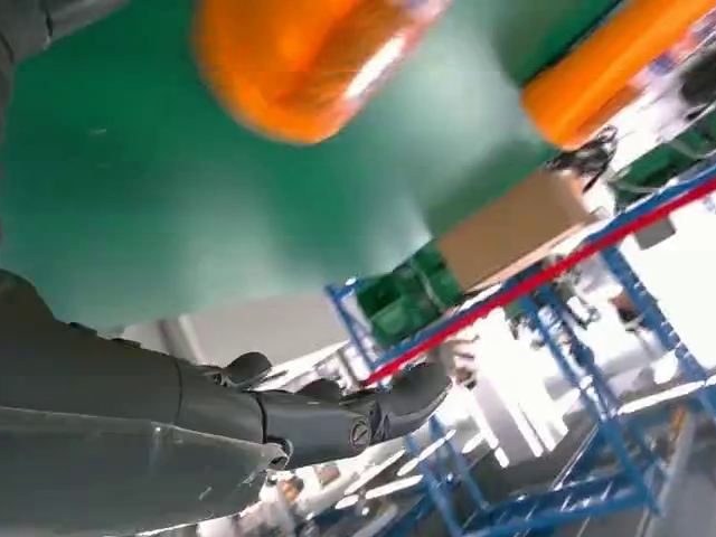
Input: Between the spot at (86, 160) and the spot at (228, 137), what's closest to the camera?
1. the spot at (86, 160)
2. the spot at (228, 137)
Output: 1.
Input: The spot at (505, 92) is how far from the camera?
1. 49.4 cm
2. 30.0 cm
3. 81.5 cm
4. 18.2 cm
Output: 1.
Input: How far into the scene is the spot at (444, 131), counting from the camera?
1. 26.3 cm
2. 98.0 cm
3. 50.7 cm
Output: 3.
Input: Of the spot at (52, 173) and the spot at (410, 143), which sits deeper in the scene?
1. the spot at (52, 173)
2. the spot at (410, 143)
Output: 2.
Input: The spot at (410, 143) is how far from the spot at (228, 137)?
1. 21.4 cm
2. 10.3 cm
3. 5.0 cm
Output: 1.
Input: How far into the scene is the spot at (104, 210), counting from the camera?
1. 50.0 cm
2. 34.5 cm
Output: 2.
